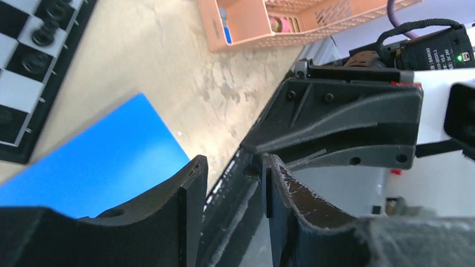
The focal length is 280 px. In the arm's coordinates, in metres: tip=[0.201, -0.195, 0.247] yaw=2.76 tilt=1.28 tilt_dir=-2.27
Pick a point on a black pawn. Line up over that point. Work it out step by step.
Black pawn: at (43, 34)
Spot straight below the gripper: (93, 181)
Offset right in the image ≈ -0.074 m
Offset up in the image ≈ 0.137 m
Image right, in the arm's axes = (cos(yaw), sin(yaw)) = (cos(2.76), sin(2.76)) = (-0.928, 0.372)
Image up, in the arm's axes = (-sin(yaw), cos(yaw)) = (-0.372, -0.928)
Move = offset right * image right + offset up * image up = -0.074 * (-0.928, 0.372) + 0.137 * (-0.372, -0.928) = (0.018, -0.155) m
Goal = tip + move = (0.201, -0.195) + (0.018, -0.155) = (0.219, -0.350) m
Length of the move = sqrt(0.018^2 + (-0.155)^2) = 0.156 m
Already lined up (within 0.02 m)? 0.156 >= 0.02, so no
